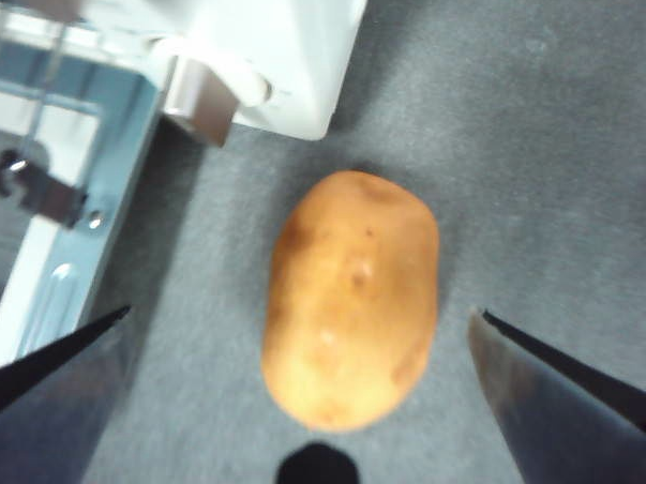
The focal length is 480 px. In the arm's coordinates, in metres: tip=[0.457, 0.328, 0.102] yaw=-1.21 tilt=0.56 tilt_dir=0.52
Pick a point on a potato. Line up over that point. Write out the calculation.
Potato: pixel (352, 295)
Spot straight below the gripper: (319, 317)
Error right in the picture ~ 0.011 m
Error up in the picture ~ 0.007 m
Picture right, in the arm's axes = (cos(yaw), sin(yaw)) = (cos(-1.21), sin(-1.21)) = (0.353, -0.936)
Picture up, in the arm's axes = (-sin(yaw), cos(yaw)) = (0.936, 0.353)
Move = error right * picture right + error up * picture up = 0.011 * (0.353, -0.936) + 0.007 * (0.936, 0.353) = (0.010, -0.008) m
Goal = tip + move = (0.457, 0.328) + (0.010, -0.008) = (0.467, 0.320) m
Distance to move = sqrt(0.010**2 + (-0.008)**2) = 0.013 m
Lined up already (within 0.02 m)? 0.013 < 0.02, so yes
